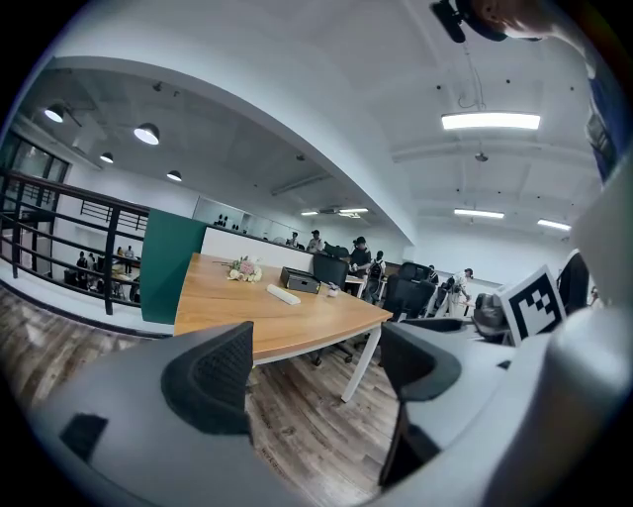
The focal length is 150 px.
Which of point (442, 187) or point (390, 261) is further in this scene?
point (390, 261)

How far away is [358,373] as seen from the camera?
2.643 feet

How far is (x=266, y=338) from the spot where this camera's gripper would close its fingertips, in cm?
30.4

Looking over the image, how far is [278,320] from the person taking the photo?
0.438 meters

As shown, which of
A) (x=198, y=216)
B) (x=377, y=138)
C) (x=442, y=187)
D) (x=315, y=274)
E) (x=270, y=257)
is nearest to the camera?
(x=270, y=257)

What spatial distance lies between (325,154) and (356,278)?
2131 mm

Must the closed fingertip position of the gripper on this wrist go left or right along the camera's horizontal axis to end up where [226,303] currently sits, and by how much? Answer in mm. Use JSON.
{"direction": "left", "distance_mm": 306}

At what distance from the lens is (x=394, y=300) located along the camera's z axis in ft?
4.640

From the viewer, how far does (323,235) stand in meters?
6.436

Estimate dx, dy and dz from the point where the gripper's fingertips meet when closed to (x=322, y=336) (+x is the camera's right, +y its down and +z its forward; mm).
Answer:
(5, 199, 307)

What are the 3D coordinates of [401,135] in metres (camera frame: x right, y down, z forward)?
(1.553, -2.215, 2.171)

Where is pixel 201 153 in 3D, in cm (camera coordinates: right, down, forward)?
(-401.1, -338.1, 377.2)

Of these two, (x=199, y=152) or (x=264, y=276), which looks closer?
(x=264, y=276)

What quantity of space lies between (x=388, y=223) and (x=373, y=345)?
9.927 feet

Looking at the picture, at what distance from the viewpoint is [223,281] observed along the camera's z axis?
0.593 metres

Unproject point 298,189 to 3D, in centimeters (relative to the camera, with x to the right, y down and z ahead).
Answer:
(-79.9, -247.7, 557.7)

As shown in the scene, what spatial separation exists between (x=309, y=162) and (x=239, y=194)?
3268 millimetres

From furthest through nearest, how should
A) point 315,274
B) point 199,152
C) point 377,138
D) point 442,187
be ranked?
point 199,152
point 442,187
point 377,138
point 315,274

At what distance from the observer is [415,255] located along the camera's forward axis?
4.411 m

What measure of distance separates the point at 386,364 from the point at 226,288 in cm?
62.6

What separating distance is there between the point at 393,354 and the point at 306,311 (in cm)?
54.4

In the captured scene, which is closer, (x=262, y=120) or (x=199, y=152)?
(x=262, y=120)

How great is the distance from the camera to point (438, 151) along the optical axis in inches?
81.02

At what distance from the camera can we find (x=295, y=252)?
149.2 cm

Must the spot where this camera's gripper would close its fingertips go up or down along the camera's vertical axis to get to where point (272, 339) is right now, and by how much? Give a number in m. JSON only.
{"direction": "down", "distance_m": 0.163}

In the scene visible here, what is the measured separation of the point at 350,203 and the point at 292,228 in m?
2.807

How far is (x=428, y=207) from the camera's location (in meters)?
4.029
